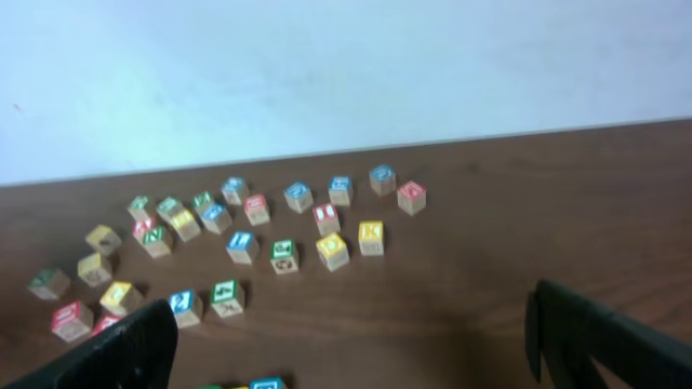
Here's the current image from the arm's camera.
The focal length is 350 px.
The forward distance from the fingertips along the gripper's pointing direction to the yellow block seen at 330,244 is 30.6 centimeters.
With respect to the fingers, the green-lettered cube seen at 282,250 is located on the left.
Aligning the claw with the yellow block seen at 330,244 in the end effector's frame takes 1.8 centimeters left and 17.3 centimeters down.
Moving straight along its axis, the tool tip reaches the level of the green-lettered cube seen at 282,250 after 30.9 centimeters.
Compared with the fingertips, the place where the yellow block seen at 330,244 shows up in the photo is higher.
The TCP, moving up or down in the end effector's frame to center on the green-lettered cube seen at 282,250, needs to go 18.3 centimeters down.
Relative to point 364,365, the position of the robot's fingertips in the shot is higher.
